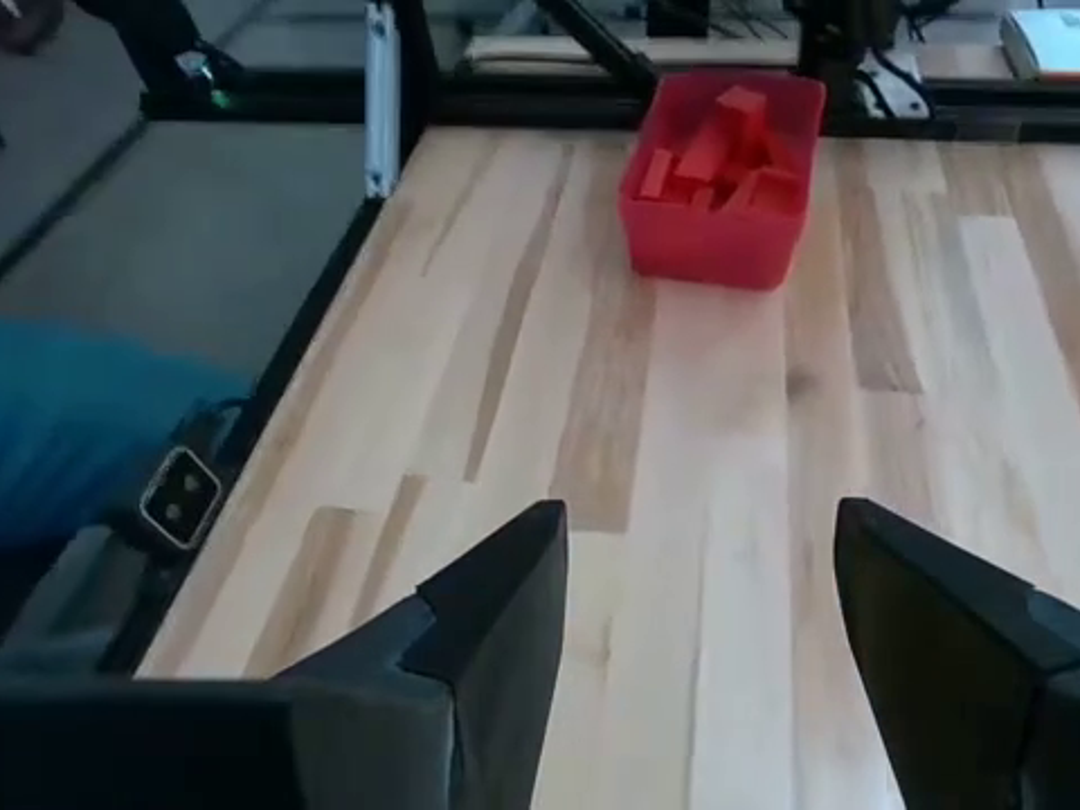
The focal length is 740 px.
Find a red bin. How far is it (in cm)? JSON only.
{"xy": [723, 246], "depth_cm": 49.7}
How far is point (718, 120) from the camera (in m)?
0.58
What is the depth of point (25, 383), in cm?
73.1
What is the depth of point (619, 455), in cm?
43.2
